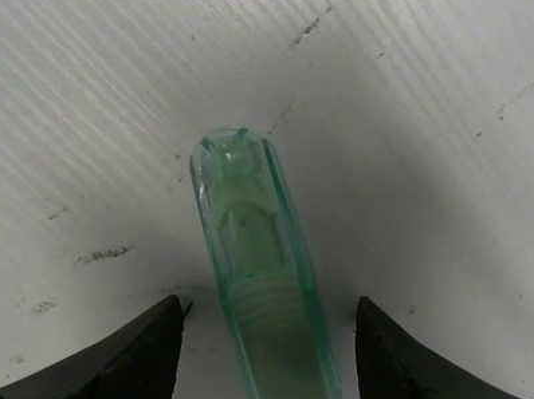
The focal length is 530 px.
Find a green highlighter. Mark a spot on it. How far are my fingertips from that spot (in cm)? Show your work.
Where the fingertips would meet: pixel (266, 307), depth ≈ 14.9 cm
Green highlighter: pixel (259, 257), depth ≈ 14.1 cm
Ahead = object depth - fingertip depth = 14.1 - 14.9 = -0.8 cm
Right of the fingertips ≈ -0.2 cm
Down from the fingertips ≈ -1.4 cm
Distance = sqrt(ahead^2 + right^2 + down^2) = sqrt((-0.8)^2 + (-0.2)^2 + (-1.4)^2) = 1.6 cm
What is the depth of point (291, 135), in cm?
13.1
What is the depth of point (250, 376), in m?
0.155
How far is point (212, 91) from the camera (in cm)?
12.7
